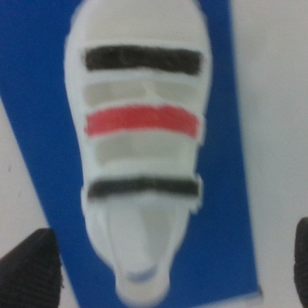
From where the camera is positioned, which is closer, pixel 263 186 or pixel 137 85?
pixel 137 85

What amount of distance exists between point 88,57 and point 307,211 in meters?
0.145

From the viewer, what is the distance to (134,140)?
0.117m

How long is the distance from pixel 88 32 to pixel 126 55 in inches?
0.51

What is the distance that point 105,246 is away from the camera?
0.448ft

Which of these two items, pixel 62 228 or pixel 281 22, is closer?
pixel 281 22

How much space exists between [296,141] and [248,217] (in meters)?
0.046

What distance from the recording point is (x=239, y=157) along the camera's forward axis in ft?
0.605

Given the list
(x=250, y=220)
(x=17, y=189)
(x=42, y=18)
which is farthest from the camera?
(x=250, y=220)

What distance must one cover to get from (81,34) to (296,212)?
14.5 centimetres

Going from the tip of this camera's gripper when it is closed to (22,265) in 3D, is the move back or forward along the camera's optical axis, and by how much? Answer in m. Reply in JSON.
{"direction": "back", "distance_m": 0.026}

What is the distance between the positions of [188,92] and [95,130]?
1.19 inches

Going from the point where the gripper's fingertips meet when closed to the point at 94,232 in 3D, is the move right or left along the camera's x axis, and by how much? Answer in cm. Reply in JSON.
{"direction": "left", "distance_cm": 3.0}

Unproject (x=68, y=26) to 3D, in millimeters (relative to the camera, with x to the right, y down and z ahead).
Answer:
(-33, -50, 154)

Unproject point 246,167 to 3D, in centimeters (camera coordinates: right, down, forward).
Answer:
(4.5, 0.6, 18.7)

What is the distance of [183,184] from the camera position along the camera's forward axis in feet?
0.404

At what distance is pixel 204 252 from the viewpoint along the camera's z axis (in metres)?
0.204

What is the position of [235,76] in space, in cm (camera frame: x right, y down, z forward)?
(3.6, -3.4, 16.9)

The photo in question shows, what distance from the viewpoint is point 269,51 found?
0.166 m

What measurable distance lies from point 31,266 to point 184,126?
0.190 ft

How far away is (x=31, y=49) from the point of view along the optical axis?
156mm

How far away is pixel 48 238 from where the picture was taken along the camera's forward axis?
0.108 metres

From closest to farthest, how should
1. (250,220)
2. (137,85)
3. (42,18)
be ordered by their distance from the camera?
(137,85), (42,18), (250,220)

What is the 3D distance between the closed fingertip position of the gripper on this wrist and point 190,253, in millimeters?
89

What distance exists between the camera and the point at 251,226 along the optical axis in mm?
201

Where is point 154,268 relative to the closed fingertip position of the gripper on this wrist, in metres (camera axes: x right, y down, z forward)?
(-0.010, 0.013, 0.025)
